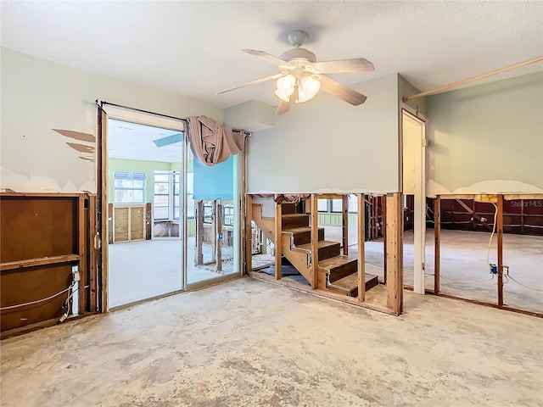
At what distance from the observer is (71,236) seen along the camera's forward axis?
2.95 meters

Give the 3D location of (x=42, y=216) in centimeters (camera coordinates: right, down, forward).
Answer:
(-223, 13, 278)

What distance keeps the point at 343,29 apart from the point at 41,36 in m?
2.42

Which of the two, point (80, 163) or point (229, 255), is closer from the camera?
point (80, 163)

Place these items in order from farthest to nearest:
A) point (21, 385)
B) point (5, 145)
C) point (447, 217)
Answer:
point (447, 217), point (5, 145), point (21, 385)

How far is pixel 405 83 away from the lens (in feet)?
10.4

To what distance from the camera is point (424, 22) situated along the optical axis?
210 centimetres

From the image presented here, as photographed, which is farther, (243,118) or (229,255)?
(229,255)

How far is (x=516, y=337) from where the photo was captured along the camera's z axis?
2514 mm

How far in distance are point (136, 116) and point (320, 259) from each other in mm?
2975

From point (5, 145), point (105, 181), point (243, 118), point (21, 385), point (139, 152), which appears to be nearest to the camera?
point (21, 385)

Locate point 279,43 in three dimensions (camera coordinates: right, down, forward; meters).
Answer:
(0.07, -1.34, 2.39)

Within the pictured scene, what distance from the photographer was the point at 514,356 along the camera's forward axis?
2207 millimetres

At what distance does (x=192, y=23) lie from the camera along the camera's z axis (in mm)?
2137

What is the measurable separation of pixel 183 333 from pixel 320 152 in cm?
258

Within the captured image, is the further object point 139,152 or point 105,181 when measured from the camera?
point 139,152

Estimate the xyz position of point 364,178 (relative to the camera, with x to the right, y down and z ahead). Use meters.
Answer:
(1.07, -0.29, 3.26)

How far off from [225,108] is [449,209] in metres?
10.7

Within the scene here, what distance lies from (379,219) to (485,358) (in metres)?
7.37

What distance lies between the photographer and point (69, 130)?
9.42 feet

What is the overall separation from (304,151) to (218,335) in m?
2.47

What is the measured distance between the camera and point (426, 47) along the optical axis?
8.09 feet

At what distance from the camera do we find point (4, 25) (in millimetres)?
2158
